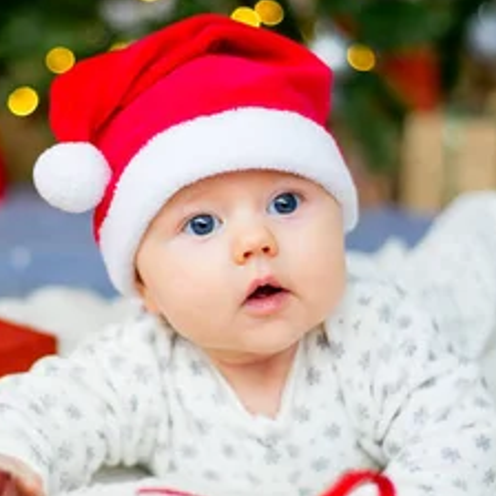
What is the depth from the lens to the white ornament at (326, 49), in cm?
233.0
